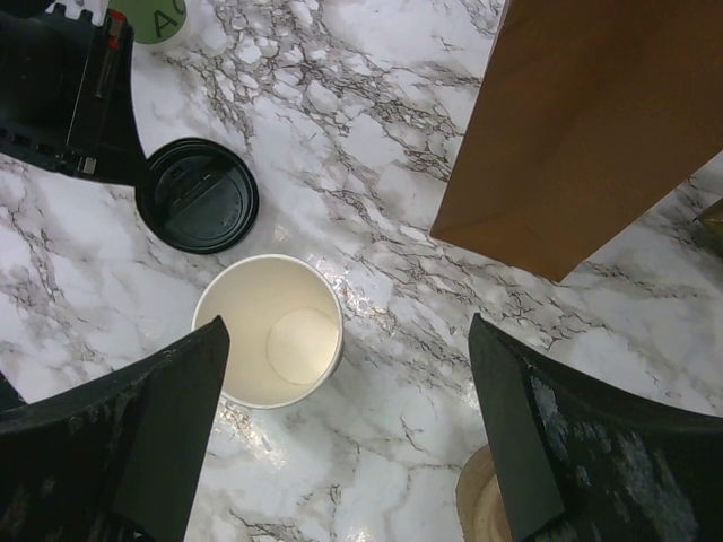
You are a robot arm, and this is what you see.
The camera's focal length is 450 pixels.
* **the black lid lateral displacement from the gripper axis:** Left: 13.2 cm
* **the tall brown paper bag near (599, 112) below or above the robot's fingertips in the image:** Above
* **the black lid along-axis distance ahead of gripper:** 20.3 cm
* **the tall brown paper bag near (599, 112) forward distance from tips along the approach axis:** 10.0 cm
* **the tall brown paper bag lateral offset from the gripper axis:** Right: 11.2 cm
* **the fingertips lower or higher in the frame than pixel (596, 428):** Higher
